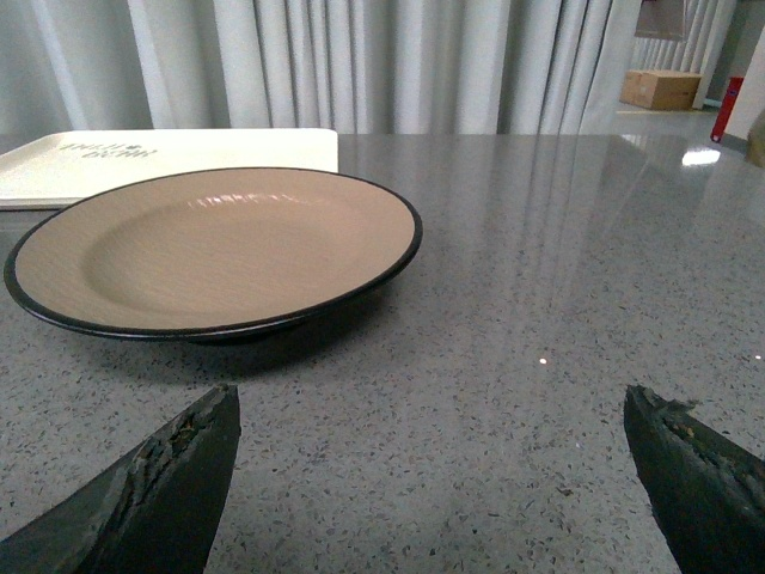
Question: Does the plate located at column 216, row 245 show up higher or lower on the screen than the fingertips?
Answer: Higher.

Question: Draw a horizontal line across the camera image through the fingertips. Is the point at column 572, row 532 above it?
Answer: No.

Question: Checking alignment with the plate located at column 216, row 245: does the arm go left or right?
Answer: Left.

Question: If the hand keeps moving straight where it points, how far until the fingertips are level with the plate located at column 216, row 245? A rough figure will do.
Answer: 22 cm.

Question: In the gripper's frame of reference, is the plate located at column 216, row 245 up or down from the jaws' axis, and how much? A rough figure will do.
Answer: 6 cm down.

